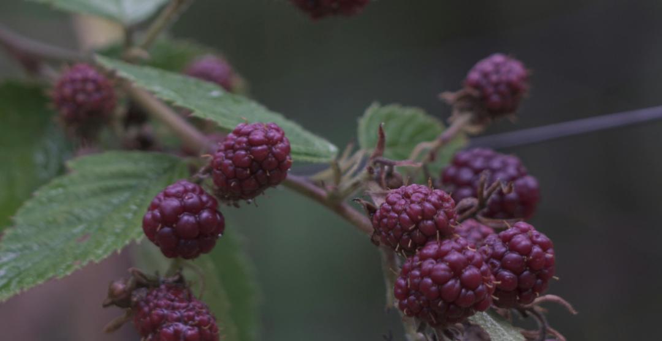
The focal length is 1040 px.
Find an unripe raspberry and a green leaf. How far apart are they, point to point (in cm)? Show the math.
Unripe raspberry: pixel (444, 282), depth ~ 14.8 cm
Green leaf: pixel (222, 107), depth ~ 19.1 cm
Difference in the image plane ~ 4.5 cm
Depth difference = 19.1 - 14.8 = 4.3 cm
Straight-line distance = sqrt(difference in the image plane**2 + depth difference**2) = sqrt(4.5**2 + 4.3**2) = 6.2 cm
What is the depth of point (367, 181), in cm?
17.0
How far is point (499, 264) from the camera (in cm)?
15.6
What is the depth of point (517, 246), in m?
0.15
